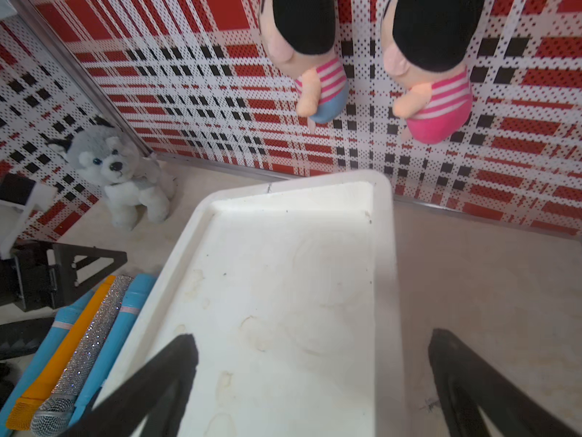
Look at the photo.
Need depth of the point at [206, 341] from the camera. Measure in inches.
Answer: Around 7.9 inches.
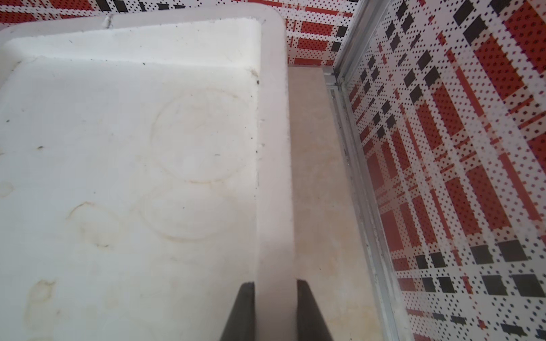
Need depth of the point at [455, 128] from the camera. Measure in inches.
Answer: Around 12.3 inches.
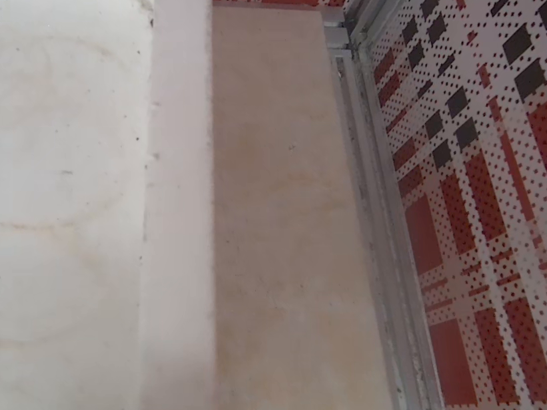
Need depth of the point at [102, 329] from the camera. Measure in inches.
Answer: Around 4.2 inches.
